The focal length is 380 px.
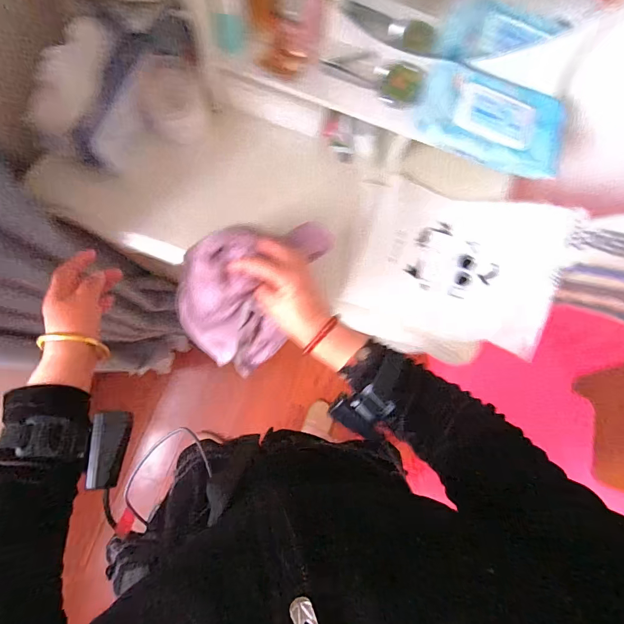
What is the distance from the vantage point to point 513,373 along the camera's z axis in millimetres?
1126

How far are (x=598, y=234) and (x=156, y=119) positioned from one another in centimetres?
67.9

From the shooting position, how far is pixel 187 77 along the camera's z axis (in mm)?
557

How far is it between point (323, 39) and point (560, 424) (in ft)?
3.574

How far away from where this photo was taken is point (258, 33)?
52.1 centimetres

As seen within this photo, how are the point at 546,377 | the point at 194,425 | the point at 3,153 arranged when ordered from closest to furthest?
1. the point at 3,153
2. the point at 546,377
3. the point at 194,425

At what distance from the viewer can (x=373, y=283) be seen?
60.7cm

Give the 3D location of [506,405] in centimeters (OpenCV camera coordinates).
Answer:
(59.5, 28.7, 115.3)

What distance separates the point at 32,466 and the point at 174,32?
550mm

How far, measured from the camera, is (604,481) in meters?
0.941

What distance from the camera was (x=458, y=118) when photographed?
1.652ft

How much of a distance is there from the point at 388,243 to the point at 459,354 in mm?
213

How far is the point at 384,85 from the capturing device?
53.4 cm

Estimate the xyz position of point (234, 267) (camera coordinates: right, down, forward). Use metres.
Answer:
(-0.087, -0.049, 0.421)

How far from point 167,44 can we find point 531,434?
1.249m

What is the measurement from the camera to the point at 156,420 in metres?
1.361

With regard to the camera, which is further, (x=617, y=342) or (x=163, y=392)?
(x=163, y=392)

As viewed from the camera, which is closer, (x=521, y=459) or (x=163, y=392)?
(x=521, y=459)

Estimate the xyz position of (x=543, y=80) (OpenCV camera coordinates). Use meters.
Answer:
(0.438, -0.438, 0.713)

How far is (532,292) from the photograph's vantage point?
56.3 centimetres

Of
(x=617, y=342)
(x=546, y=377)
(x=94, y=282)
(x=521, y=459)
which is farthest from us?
(x=546, y=377)

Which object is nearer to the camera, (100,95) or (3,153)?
(100,95)

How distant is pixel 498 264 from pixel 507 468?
335 millimetres
